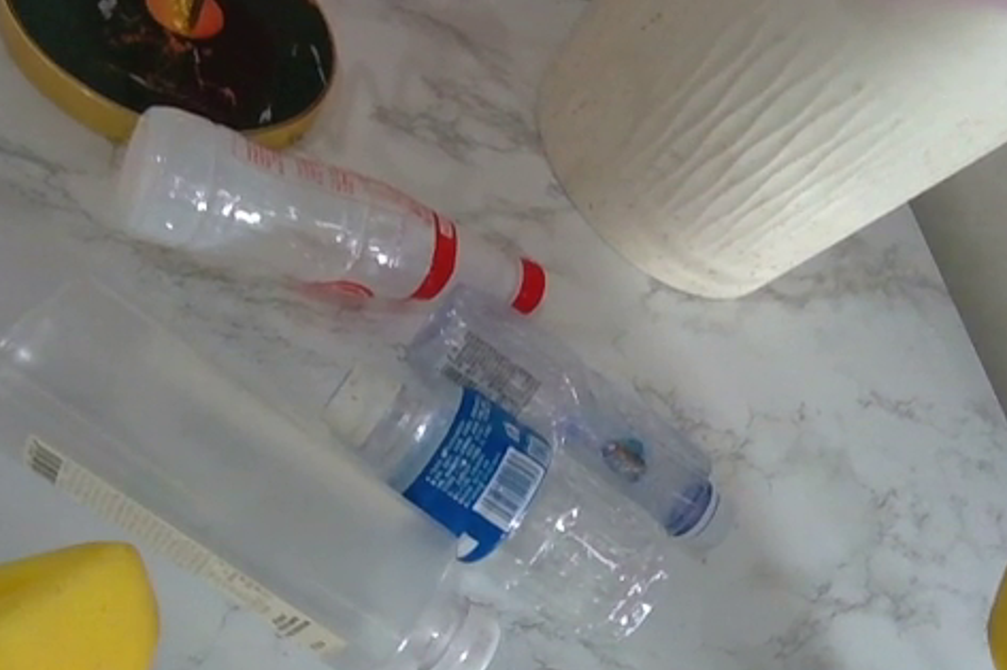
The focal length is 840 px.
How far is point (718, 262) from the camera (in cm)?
51.9
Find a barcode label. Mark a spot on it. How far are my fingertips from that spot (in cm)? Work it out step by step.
Where the fingertips would meet: at (571, 592), depth ≈ 9.5 cm
Barcode label: at (47, 462), depth ≈ 27.6 cm
Ahead = object depth − fingertip depth = 27.6 − 9.5 = 18.1 cm
Right of the fingertips ≈ -17.3 cm
Down from the fingertips ≈ 1.4 cm
Total distance = √(ahead² + right² + down²) = √(18.1² + (-17.3)² + 1.4²) = 25.1 cm
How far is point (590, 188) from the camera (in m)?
0.52
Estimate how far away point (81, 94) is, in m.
0.36
